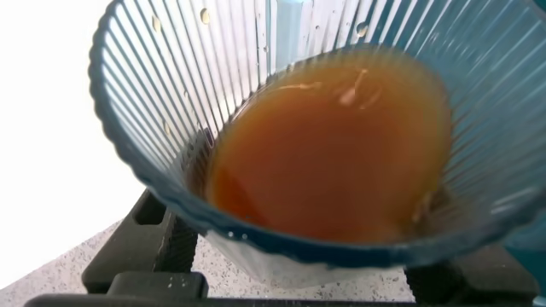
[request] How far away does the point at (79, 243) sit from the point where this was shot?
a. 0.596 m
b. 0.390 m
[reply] b
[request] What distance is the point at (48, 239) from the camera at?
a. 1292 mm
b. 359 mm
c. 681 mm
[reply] b
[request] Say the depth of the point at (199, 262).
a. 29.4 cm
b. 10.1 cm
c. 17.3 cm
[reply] a
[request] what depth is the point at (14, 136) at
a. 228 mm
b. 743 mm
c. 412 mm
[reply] a
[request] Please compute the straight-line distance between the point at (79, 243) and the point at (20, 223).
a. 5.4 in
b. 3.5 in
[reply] b
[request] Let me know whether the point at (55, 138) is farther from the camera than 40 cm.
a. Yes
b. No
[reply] b
